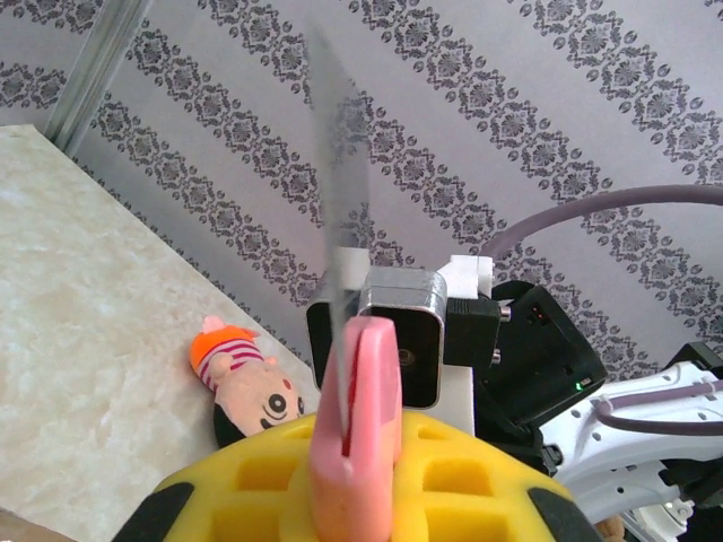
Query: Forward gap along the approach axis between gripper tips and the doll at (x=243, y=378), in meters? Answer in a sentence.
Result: In the gripper's forward direction, the gap from the tips to the doll at (x=243, y=378) measures 0.329 m.
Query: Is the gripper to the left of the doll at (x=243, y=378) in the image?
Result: no
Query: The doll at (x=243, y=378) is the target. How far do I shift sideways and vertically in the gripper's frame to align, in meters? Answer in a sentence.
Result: It's 0.128 m left and 0.254 m down in the gripper's frame.
